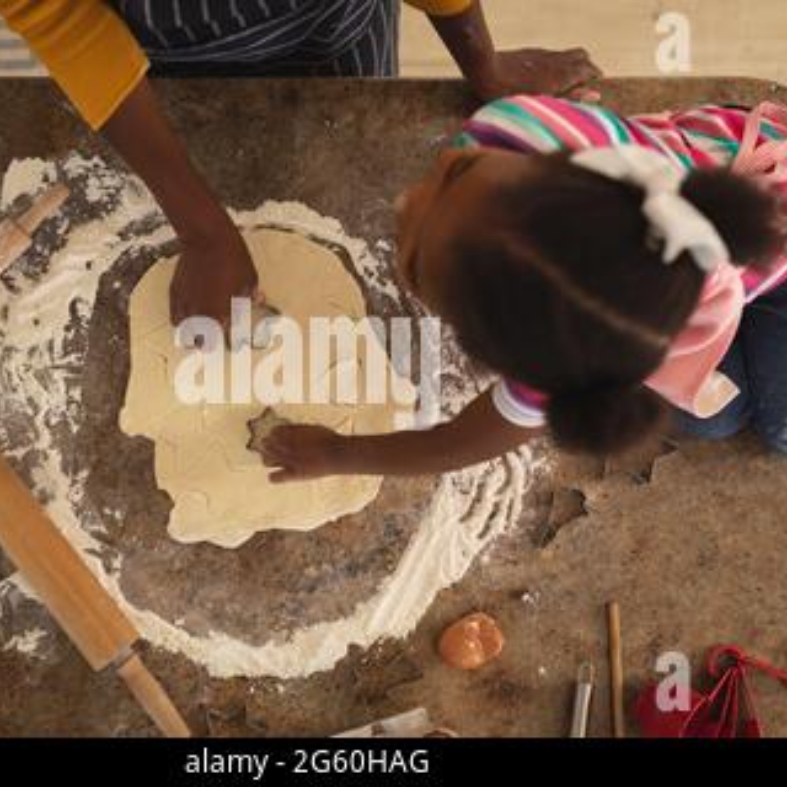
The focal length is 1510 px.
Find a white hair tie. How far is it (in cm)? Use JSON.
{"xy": [660, 202], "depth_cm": 108.5}
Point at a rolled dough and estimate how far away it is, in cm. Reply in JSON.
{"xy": [222, 429], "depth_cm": 148.8}
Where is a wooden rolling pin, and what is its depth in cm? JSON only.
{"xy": [43, 557], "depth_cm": 142.6}
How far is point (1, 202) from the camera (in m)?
1.476
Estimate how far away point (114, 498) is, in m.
1.464
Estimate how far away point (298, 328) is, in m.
1.501
